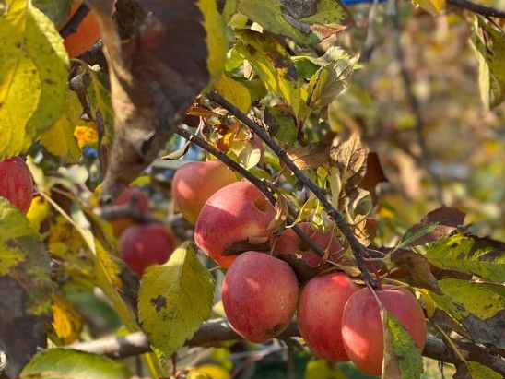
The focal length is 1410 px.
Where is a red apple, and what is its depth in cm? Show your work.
Position in the image: (259, 296)
Endpoints: (258, 252), (261, 341)
Size in pixels = √((261 − 258)² + (341 − 252)²) = 89 px
True size ≈ 7.0 cm
Distance from the camera = focal length × true size ÷ size in pixels = 1410 × 7.0 ÷ 89 = 110.9 cm
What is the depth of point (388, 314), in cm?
102.0
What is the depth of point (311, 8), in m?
1.218
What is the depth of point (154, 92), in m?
0.862
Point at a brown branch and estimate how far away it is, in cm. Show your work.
Position in the image: (303, 180)
Endpoints: (215, 91), (375, 283)
Size in pixels = √((375 − 215)² + (283 − 91)²) = 250 px
True size ≈ 18.5 cm
Distance from the camera = focal length × true size ÷ size in pixels = 1410 × 18.5 ÷ 250 = 104.3 cm
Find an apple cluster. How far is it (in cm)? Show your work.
Position in the image: (275, 279)
Endpoints: (173, 183), (422, 346)
Size in pixels = √((422 − 173)² + (346 − 183)²) = 298 px
True size ≈ 23.4 cm
Distance from the camera = focal length × true size ÷ size in pixels = 1410 × 23.4 ÷ 298 = 110.7 cm
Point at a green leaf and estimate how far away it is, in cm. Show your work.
Position in the image: (74, 373)
Endpoints: (22, 370), (127, 378)
Size in pixels = √((127 − 22)² + (378 − 370)²) = 105 px
True size ≈ 7.1 cm
Distance from the camera = focal length × true size ÷ size in pixels = 1410 × 7.1 ÷ 105 = 95.3 cm
